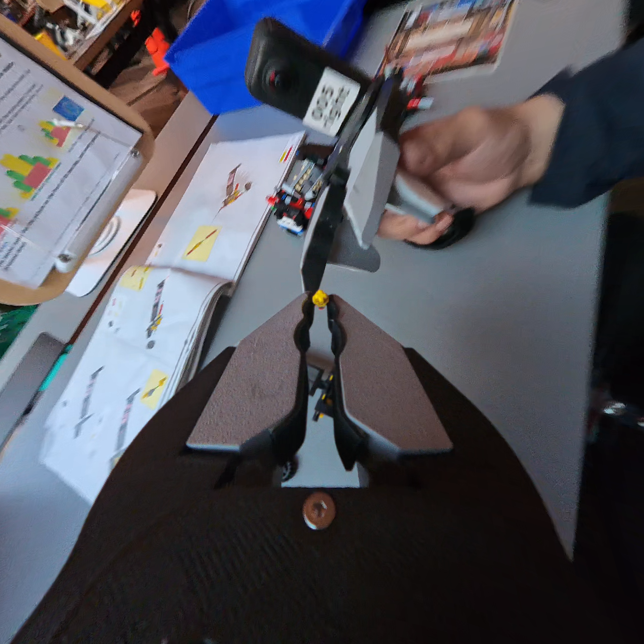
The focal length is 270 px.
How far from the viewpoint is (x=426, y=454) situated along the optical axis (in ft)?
0.21

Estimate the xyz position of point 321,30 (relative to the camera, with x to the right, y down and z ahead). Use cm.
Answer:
(-0.1, -53.1, 49.1)

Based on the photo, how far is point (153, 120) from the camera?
2401 millimetres

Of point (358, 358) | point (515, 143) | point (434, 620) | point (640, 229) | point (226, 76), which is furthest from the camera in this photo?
point (226, 76)

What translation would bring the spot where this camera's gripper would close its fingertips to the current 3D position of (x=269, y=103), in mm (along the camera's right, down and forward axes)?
(-39, -148, 49)

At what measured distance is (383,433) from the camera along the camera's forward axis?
6.7cm

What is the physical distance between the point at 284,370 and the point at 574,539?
19.8 centimetres

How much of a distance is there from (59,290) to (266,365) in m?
0.44

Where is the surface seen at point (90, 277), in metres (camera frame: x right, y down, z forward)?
(-0.394, -0.076, 0.459)

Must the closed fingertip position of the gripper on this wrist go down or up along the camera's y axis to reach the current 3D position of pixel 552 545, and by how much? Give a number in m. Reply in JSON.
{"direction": "down", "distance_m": 0.055}

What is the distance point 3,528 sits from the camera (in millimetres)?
313

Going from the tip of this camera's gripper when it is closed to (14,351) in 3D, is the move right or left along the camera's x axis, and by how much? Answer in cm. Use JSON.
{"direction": "left", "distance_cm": 52.7}

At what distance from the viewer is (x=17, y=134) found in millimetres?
348

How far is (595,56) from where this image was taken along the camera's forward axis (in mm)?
271

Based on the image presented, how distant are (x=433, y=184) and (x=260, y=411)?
0.20 meters

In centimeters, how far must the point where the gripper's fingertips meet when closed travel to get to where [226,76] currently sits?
51.6

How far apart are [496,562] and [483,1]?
23.95 inches

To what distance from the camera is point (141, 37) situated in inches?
56.38

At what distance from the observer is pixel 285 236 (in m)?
0.33

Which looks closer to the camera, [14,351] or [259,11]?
[14,351]

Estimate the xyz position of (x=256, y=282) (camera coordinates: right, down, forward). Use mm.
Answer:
(-78, -47, 320)

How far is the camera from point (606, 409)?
20.2 cm

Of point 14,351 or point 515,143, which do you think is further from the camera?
point 14,351

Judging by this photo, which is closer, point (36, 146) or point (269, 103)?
point (269, 103)

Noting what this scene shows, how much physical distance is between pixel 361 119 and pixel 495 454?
20.0 centimetres

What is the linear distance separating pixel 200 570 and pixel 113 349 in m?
0.40

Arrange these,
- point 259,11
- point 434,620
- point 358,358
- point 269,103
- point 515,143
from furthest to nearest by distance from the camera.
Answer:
point 259,11, point 269,103, point 515,143, point 358,358, point 434,620
